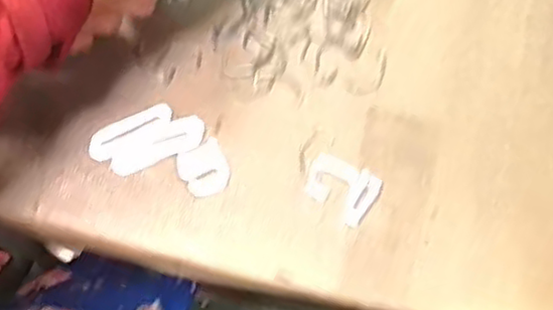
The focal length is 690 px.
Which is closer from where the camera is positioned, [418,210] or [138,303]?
[418,210]

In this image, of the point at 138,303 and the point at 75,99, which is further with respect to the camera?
the point at 138,303

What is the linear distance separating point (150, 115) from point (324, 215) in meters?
0.126

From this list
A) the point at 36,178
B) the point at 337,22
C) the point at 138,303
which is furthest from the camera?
the point at 138,303

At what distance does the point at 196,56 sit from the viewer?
1.467 feet

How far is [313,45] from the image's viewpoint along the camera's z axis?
0.458 m

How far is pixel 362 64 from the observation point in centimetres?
45.8

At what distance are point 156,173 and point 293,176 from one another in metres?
0.086

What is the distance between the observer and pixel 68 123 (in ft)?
1.404

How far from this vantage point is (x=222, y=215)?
42.3cm

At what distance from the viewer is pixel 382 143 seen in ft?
1.461

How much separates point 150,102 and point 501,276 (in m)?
0.239

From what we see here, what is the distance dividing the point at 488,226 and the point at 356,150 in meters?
0.091

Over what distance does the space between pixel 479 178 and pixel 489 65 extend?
0.253 ft

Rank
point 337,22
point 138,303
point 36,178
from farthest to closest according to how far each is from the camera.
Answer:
point 138,303, point 337,22, point 36,178

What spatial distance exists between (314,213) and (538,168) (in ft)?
0.475

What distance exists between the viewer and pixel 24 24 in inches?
12.52

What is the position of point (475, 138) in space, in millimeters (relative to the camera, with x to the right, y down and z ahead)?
(124, -10, 460)

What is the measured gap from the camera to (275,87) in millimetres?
448

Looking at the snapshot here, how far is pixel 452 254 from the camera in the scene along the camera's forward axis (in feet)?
1.430

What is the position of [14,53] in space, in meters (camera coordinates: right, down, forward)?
(-0.127, -0.049, 0.321)

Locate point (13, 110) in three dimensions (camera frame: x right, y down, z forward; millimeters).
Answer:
(-168, -29, 422)
